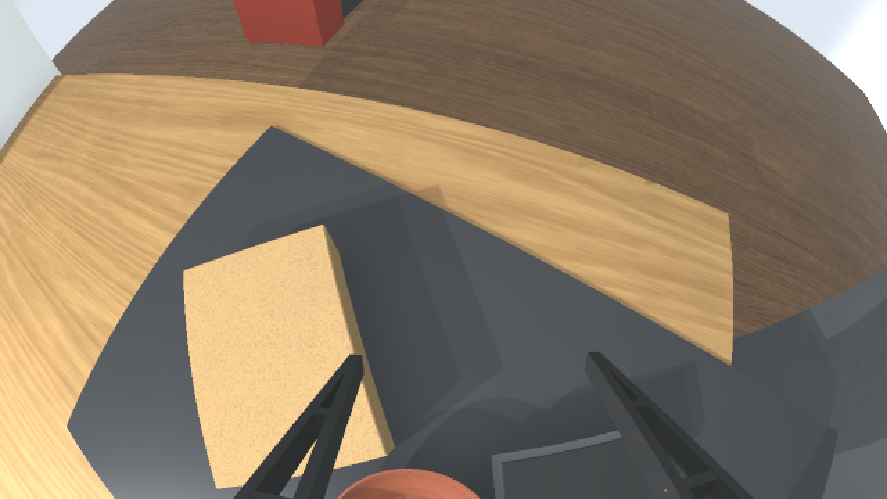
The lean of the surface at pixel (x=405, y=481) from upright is 39 degrees.
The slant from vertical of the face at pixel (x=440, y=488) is 39 degrees.
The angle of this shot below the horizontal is 65 degrees.
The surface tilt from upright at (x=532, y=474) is 90 degrees.
